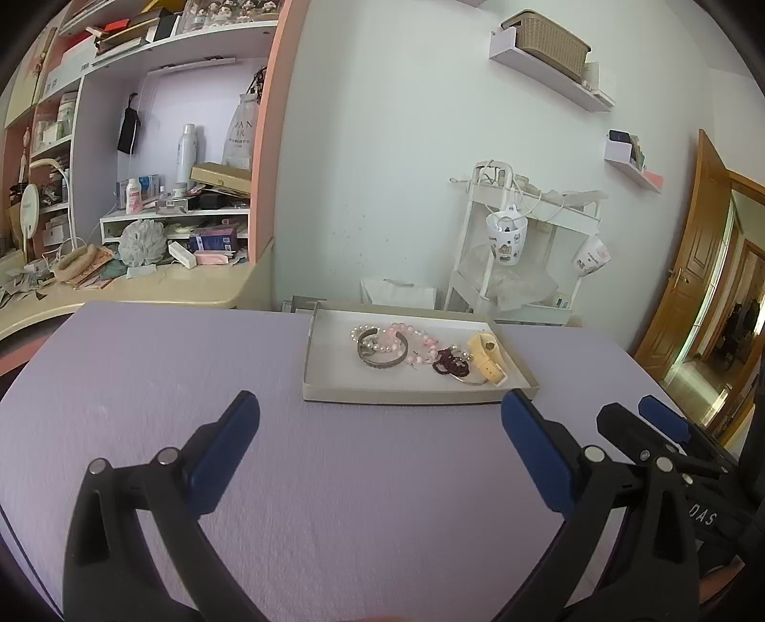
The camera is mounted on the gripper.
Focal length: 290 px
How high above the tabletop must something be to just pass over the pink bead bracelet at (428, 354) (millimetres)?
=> It reaches 16 mm.
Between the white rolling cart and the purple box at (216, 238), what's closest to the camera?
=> Looks like the purple box.
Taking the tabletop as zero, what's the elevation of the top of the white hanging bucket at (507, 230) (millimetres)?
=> It reaches 194 mm.
